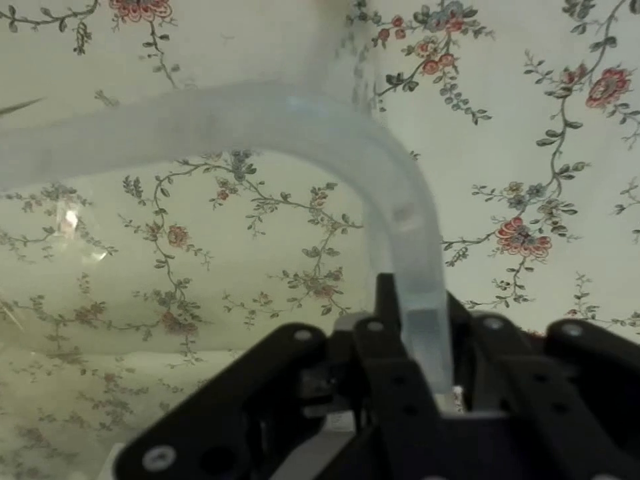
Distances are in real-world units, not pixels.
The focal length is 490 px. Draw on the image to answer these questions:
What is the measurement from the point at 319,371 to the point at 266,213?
0.32m

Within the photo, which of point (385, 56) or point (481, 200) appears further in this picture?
point (481, 200)

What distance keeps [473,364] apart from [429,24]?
0.811 feet

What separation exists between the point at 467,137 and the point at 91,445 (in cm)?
70.7

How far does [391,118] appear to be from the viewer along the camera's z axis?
347 mm

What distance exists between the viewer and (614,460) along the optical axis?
0.07 m

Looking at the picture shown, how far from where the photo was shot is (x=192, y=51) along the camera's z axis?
0.34 m

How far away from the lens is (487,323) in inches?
4.99

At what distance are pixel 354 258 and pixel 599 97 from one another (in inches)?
8.61

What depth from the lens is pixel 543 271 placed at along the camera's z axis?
39.8cm

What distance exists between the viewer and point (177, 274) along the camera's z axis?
49.1cm

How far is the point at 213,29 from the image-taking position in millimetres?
325

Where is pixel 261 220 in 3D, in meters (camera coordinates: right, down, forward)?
(-0.052, -0.017, 0.429)

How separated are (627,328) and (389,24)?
1.059ft

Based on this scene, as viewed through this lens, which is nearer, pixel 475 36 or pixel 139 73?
pixel 475 36

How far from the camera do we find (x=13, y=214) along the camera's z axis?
1.563 ft

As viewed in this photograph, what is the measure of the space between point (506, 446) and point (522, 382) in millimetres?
13

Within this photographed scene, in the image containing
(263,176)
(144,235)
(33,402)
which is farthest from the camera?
(33,402)

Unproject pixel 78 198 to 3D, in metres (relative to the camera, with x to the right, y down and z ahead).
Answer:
(-0.222, -0.038, 0.450)

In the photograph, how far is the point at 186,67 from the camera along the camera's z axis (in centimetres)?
34.6

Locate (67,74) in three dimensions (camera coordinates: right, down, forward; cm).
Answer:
(-18.7, -12.3, 36.4)

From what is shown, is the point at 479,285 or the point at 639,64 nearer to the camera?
the point at 639,64

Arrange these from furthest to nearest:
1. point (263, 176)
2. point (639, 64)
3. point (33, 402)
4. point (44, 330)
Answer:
point (33, 402) → point (44, 330) → point (263, 176) → point (639, 64)
